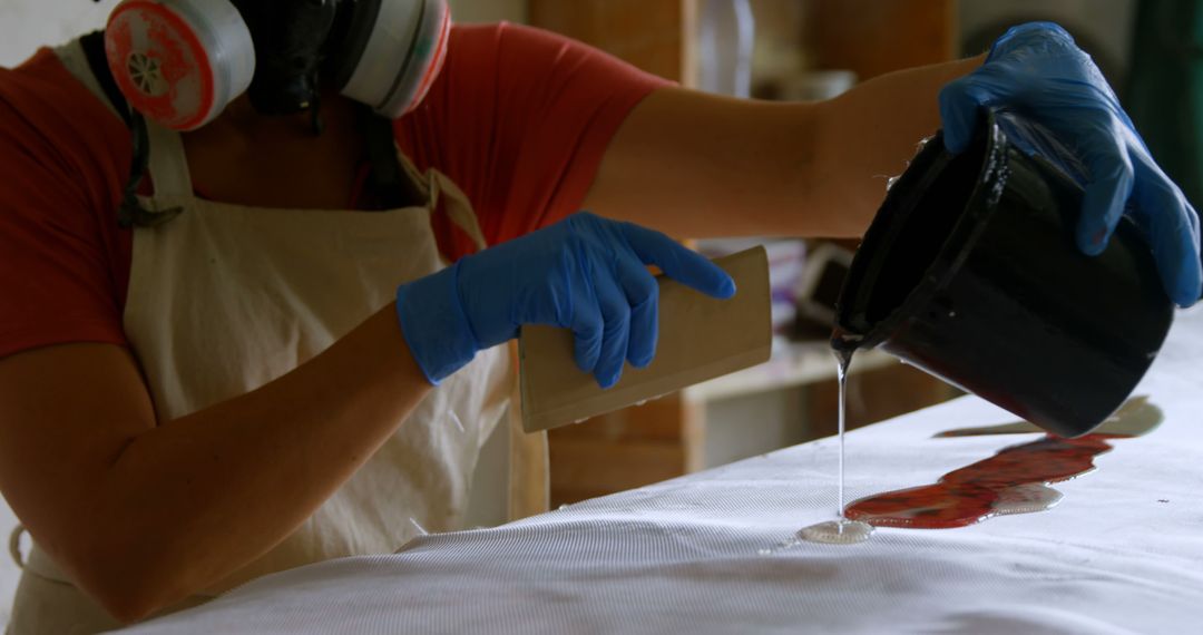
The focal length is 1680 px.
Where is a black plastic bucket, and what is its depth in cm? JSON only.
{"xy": [1005, 286], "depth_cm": 88.8}
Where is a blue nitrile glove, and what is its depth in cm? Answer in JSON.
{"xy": [554, 293], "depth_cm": 105.9}
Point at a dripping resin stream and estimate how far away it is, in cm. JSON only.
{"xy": [841, 524], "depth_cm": 104.2}
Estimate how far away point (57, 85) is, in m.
1.192
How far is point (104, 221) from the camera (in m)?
1.175
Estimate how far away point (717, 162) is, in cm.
127.8
